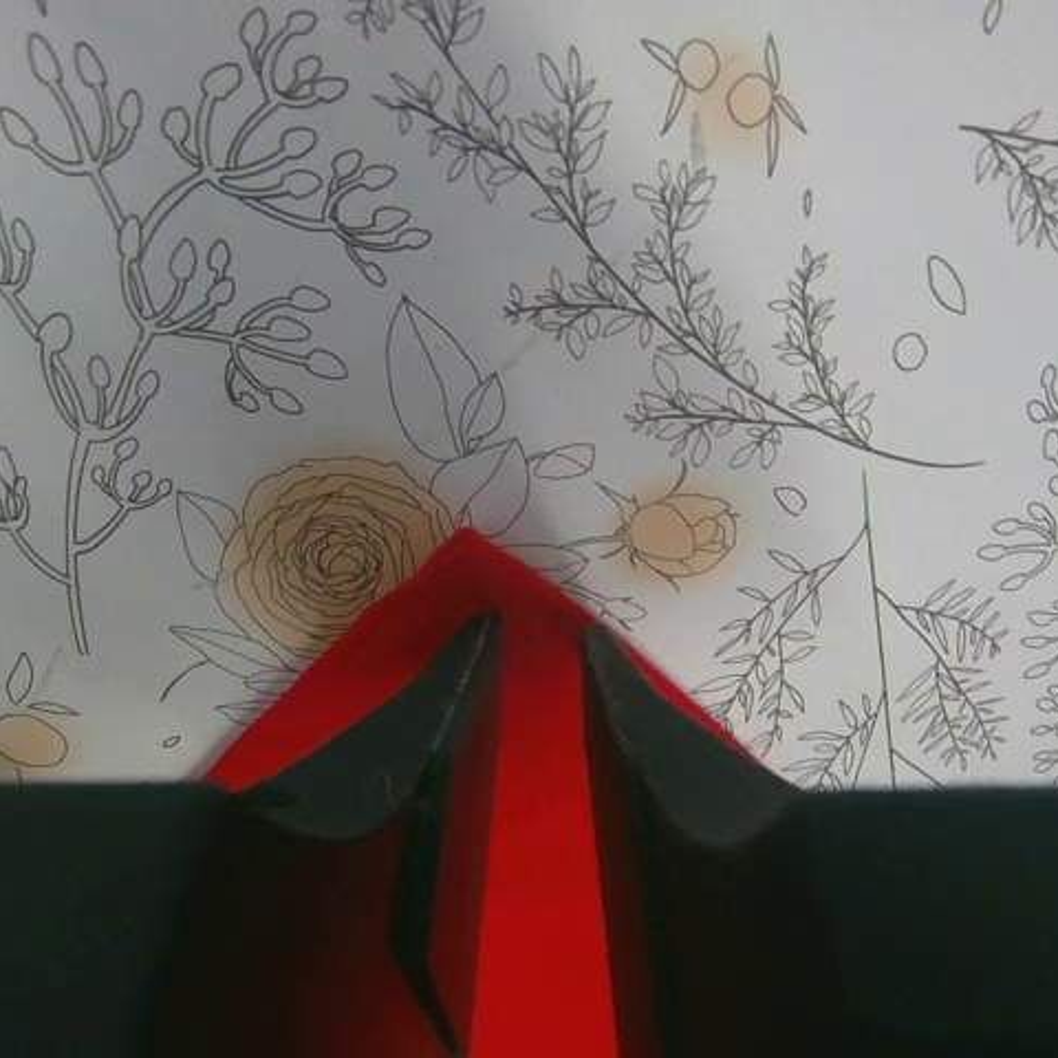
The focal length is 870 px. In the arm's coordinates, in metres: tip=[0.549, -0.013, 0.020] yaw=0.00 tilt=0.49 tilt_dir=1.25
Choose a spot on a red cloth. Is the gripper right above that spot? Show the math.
Red cloth: at (543, 986)
Going straight down, the gripper lands at: (531, 632)
Gap right in the picture: about 0.004 m
Gap up in the picture: about -0.104 m
Picture right, in the arm's axes = (cos(yaw), sin(yaw)) = (cos(0.00), sin(0.00)) = (1.000, 0.000)
Picture up, in the arm's axes = (-sin(yaw), cos(yaw)) = (0.000, 1.000)
Move = gap right * picture right + gap up * picture up = 0.004 * (1.000, 0.000) + (-0.104) * (0.000, 1.000) = (0.004, -0.104) m
Target = tip + move = (0.549, -0.013) + (0.004, -0.104) = (0.553, -0.117) m
Length of the move = sqrt(0.004^2 + (-0.104)^2) = 0.104 m
Lined up (within 0.02 m)? 0.104 >= 0.02, so no
